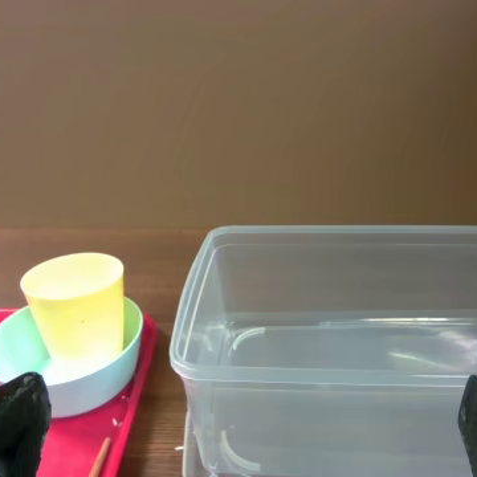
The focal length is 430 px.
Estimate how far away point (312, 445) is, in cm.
24.9
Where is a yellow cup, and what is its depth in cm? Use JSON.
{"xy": [70, 285], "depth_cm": 33.4}
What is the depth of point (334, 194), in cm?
60.7
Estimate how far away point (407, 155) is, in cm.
57.7
